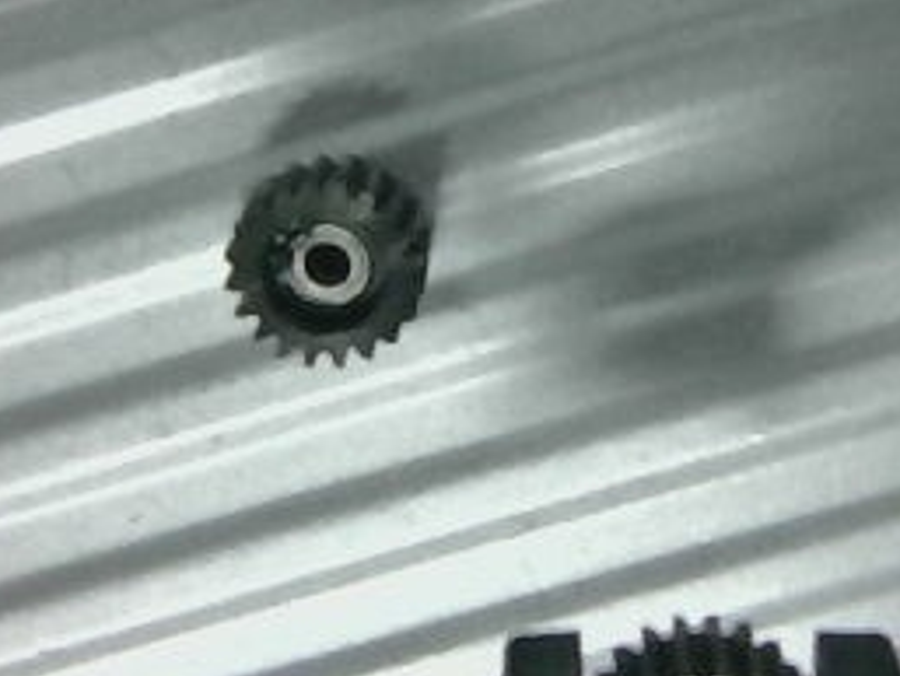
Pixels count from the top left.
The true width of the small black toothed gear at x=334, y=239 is 2.0 cm.
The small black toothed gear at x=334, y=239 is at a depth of 17.3 cm.
